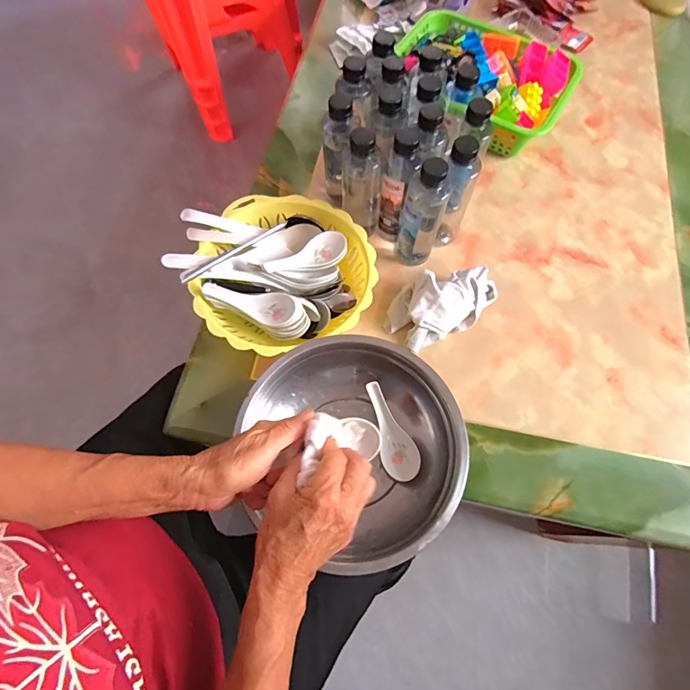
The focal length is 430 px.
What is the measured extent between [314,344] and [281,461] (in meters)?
0.19

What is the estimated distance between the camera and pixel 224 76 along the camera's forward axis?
1790 mm

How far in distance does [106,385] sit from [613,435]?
113.0cm

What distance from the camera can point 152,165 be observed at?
1491 millimetres

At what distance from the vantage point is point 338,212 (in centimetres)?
61.9

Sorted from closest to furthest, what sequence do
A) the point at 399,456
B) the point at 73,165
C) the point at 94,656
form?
the point at 94,656 < the point at 399,456 < the point at 73,165

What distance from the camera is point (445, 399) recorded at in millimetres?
515

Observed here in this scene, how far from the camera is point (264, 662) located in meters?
0.29

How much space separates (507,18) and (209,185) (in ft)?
3.30

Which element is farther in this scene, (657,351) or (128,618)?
(657,351)

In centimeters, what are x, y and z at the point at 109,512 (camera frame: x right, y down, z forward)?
(-18.4, 13.1, 33.5)

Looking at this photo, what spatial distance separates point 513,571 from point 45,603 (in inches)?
35.44

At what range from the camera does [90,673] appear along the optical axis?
0.24 m

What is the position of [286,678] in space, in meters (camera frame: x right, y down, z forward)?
(-0.041, 0.235, 0.301)

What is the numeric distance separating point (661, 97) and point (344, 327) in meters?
0.79

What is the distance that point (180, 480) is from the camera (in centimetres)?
33.2

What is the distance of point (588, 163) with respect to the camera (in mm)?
744

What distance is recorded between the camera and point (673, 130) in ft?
2.47

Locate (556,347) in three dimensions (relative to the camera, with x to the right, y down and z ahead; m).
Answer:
(0.300, 0.003, 0.608)

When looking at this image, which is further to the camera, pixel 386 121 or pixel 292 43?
pixel 292 43

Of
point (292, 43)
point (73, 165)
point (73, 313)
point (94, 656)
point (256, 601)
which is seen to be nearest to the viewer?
point (94, 656)

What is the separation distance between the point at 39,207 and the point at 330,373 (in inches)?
55.34
